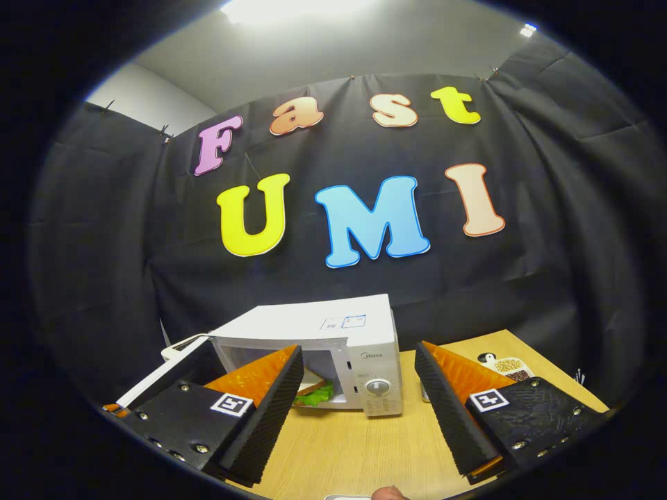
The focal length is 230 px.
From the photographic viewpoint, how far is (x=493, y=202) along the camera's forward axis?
0.62 meters

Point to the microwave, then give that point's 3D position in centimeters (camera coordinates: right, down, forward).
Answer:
[334,332], at (-0.1, 16.9, 37.5)

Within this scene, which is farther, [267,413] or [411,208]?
[411,208]

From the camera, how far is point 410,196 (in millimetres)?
691

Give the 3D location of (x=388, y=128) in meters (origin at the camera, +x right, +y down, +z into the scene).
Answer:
(0.196, -0.530, 0.714)

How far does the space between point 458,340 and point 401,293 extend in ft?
0.95

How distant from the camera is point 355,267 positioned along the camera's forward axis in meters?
0.71

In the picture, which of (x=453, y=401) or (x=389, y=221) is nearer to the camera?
(x=453, y=401)

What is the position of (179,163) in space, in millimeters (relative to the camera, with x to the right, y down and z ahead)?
(-788, -490, 844)

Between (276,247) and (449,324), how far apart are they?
66.0 cm

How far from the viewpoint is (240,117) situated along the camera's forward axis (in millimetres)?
812

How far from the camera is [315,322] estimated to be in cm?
45.5

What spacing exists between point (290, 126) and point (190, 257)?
731mm

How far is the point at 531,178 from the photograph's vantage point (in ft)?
1.83

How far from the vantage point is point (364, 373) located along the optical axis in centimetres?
31.8

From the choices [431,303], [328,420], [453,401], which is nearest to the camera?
[453,401]

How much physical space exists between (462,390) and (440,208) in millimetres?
704

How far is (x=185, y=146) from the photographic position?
0.85 meters
